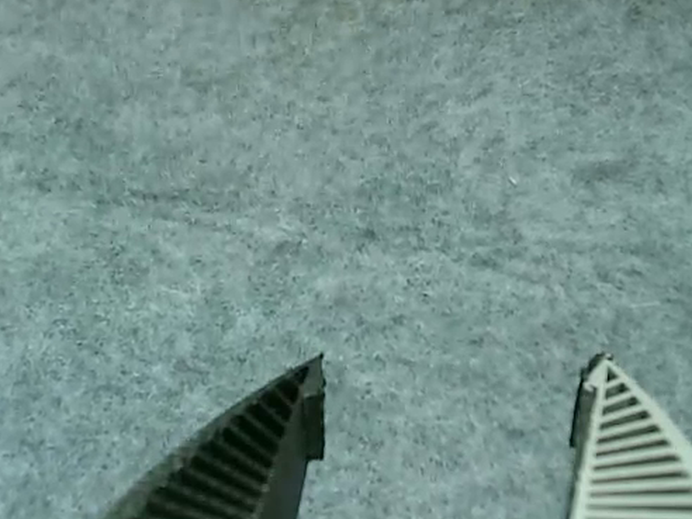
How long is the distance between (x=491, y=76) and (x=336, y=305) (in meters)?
0.09

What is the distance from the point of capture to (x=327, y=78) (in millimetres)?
206

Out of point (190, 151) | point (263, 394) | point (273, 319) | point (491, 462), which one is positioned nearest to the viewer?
point (263, 394)

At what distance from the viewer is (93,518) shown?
165mm

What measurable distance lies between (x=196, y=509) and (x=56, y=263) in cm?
13.2

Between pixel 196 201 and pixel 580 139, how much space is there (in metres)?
0.12

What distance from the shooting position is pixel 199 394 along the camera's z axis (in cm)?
17.4

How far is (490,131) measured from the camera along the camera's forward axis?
0.630 ft

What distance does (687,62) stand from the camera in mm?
193

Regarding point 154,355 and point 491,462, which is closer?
point 491,462

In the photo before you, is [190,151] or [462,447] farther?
[190,151]

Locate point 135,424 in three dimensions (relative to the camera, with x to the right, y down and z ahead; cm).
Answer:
(-5.7, 4.5, 17.3)

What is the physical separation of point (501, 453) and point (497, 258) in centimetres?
5.3

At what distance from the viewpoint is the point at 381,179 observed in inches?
7.50

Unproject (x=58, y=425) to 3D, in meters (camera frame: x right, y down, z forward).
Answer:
(-0.079, 0.046, 0.175)

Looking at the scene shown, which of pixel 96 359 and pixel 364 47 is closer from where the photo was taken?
pixel 96 359

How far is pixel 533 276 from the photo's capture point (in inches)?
6.86

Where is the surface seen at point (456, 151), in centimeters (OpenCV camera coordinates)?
(3.3, -3.2, 19.1)

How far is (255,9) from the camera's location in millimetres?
219

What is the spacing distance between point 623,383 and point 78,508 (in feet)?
0.46

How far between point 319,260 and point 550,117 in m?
0.08

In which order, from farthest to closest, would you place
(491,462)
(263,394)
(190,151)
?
(190,151) > (491,462) > (263,394)

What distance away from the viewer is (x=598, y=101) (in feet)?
0.63
